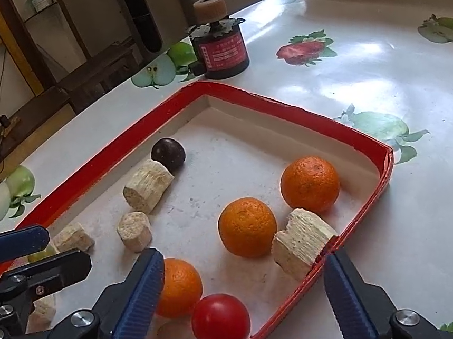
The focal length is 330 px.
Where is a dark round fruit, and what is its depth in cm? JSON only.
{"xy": [167, 151], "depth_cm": 25.3}
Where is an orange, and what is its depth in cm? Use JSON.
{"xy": [247, 222], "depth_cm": 17.9}
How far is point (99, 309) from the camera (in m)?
0.080
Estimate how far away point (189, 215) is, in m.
0.230
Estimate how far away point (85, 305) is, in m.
0.195
